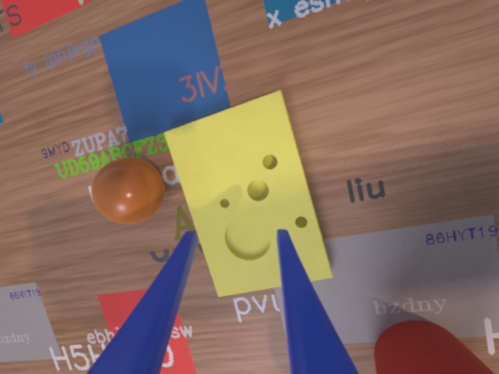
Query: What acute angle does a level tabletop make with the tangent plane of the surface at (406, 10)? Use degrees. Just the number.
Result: 0
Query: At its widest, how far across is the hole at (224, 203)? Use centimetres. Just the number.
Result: 0.7
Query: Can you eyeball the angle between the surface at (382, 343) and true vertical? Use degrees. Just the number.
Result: 9
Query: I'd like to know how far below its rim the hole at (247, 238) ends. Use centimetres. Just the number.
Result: 0.4
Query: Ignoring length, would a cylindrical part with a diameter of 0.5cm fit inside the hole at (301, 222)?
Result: Yes
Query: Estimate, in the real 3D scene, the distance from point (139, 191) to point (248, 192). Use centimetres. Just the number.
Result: 7.1
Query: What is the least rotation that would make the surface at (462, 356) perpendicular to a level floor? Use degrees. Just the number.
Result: 8
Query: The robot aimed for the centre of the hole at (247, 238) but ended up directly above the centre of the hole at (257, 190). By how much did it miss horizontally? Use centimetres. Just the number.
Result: 3.5
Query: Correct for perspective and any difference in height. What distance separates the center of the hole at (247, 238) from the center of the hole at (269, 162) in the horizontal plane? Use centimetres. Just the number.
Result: 5.6
